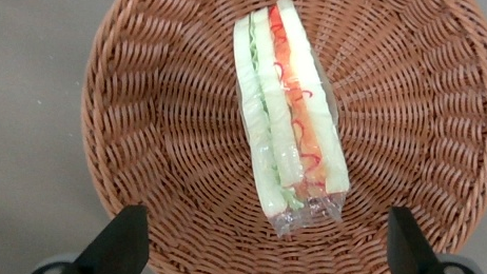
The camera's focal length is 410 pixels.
**Gripper-frame vertical error to the sandwich at pixel <286, 114>? I need it in cm.**
Target offset 2.6cm up.

**State the distance between the gripper fingertips and the basket at pixel <414, 87>. I need it in cm.**
18.8cm, roughly.

**How far ahead of the fingertips is the sandwich at pixel <286, 114>, measured along the gripper's pointing direction? I need it in cm.**
Roughly 5.8cm.

